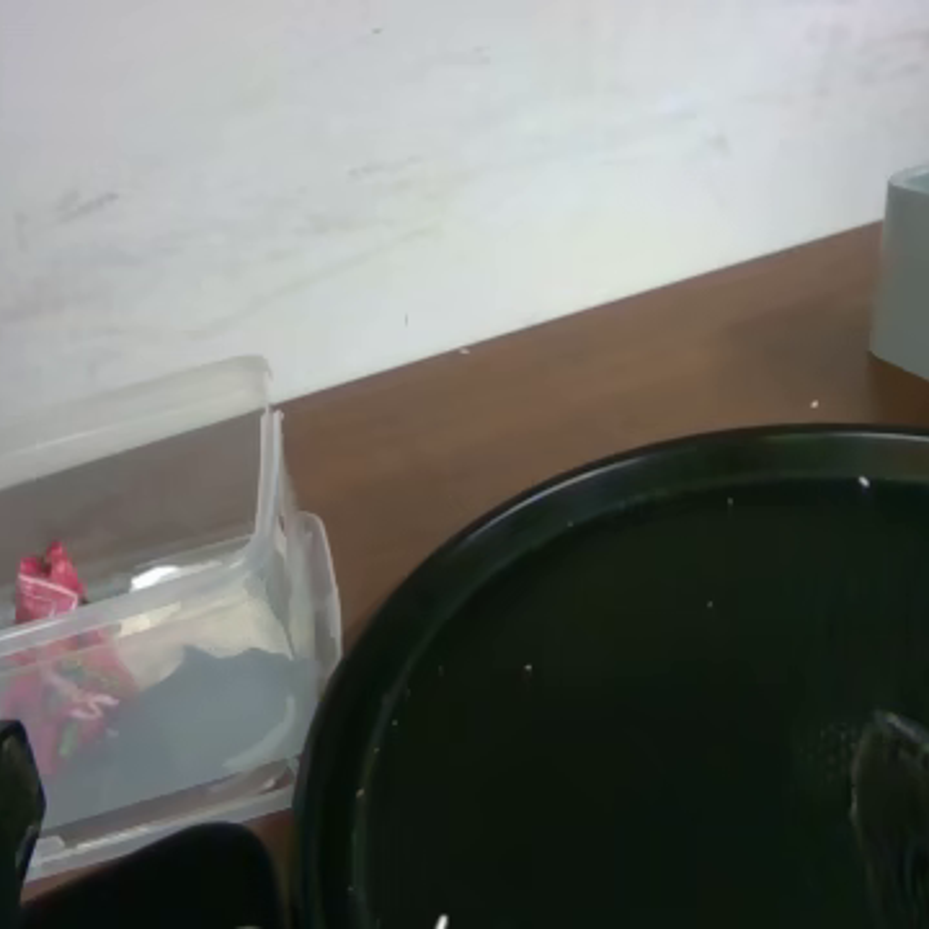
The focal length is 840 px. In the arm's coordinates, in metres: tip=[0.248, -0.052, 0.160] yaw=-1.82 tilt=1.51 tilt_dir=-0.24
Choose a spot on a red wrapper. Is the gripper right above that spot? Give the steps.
Red wrapper: pixel (73, 685)
Spot straight below the gripper: below the image
Offset right in the image ≈ -0.142 m
Offset up in the image ≈ 0.132 m
Image right, in the arm's axes = (cos(yaw), sin(yaw)) = (cos(-1.82), sin(-1.82)) = (-0.247, -0.969)
Image up, in the arm's axes = (-sin(yaw), cos(yaw)) = (0.969, -0.247)
Move = offset right × image right + offset up × image up = -0.142 × (-0.247, -0.969) + 0.132 × (0.969, -0.247) = (0.163, 0.105) m
Goal = tip + move = (0.248, -0.052) + (0.163, 0.105) = (0.411, 0.053) m
Distance to move = √(0.163² + 0.105²) = 0.194 m
Lined up (within 0.02 m)? 0.194 ≥ 0.02, so no
